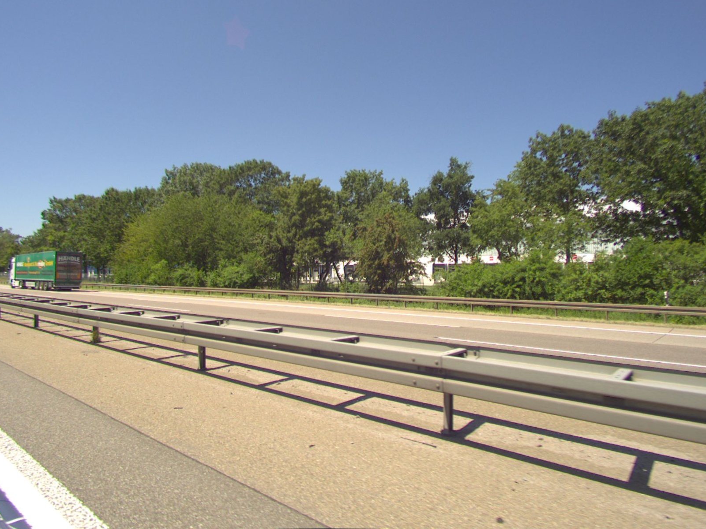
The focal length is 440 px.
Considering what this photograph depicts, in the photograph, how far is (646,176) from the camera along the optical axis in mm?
31773

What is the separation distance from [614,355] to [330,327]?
292 inches

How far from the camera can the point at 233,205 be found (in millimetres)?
48841

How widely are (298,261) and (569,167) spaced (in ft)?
75.9

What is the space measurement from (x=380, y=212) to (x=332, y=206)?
3921 mm

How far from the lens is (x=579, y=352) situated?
31.0 ft

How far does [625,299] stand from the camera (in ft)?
71.1

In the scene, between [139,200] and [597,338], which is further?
[139,200]

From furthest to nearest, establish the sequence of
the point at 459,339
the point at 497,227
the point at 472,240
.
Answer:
the point at 472,240, the point at 497,227, the point at 459,339

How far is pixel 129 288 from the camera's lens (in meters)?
46.7

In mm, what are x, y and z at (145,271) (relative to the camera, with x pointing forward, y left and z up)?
(50590, 24451, -820)

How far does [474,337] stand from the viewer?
1217 cm

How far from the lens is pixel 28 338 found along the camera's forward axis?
387 inches

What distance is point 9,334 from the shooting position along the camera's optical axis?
33.0ft

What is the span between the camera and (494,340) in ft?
38.3

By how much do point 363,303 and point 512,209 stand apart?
15.0 meters

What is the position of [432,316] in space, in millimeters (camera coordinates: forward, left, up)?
(20828, -3668, -2366)

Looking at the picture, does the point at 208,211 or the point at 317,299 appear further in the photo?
the point at 208,211

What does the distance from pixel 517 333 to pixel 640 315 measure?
10.2m

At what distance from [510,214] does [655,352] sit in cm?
2711

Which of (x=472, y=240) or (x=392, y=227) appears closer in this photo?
(x=392, y=227)

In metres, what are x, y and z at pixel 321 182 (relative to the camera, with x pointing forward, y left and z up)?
(35.67, 2.58, 6.49)

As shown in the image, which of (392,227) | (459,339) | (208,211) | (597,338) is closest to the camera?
(459,339)
